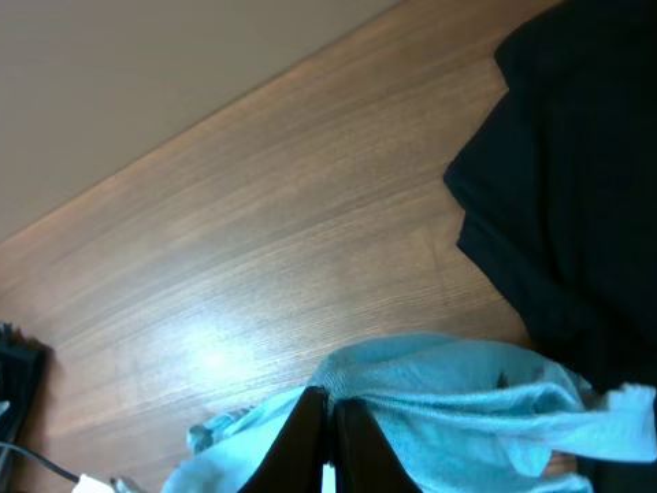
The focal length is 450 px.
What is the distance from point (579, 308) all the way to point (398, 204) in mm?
209

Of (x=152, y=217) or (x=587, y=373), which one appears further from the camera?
(x=152, y=217)

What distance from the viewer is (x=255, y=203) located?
1.935 ft

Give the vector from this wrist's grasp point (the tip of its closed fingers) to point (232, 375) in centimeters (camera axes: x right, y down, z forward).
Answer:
(-11.9, 12.5, 45.4)

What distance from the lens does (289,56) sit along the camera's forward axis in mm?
592

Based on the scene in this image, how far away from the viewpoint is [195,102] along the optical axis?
24.55 inches

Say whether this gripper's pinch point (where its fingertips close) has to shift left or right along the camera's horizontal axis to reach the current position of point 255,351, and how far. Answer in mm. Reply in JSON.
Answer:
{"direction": "left", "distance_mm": 89}

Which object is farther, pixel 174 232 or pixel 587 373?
pixel 174 232

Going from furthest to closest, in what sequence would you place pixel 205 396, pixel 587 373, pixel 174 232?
pixel 174 232 > pixel 205 396 > pixel 587 373

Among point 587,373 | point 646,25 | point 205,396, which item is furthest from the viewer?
point 205,396

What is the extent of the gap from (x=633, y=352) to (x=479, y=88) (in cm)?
30.4

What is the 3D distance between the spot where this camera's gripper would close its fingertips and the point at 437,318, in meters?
0.38

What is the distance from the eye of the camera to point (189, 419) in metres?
0.56

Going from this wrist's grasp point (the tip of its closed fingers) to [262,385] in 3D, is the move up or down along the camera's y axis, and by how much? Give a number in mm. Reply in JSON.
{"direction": "down", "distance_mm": 130}

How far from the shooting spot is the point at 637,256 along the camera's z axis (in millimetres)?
391

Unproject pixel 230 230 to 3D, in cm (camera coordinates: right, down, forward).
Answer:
(-13.2, -2.1, 59.9)

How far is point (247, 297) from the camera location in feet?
1.85

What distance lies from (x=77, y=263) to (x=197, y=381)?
12.63 inches

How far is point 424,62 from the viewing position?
1.724 ft

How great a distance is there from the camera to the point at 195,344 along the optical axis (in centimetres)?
58.3

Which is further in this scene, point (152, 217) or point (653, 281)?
point (152, 217)

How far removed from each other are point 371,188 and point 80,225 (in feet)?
1.70

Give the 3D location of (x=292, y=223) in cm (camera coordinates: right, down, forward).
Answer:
(-4.5, -2.8, 55.8)

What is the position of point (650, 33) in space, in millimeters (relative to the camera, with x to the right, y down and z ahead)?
(313, -207, 425)

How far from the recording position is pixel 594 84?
1.436ft

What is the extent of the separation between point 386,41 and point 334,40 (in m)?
0.07

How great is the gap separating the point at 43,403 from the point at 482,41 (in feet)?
2.64
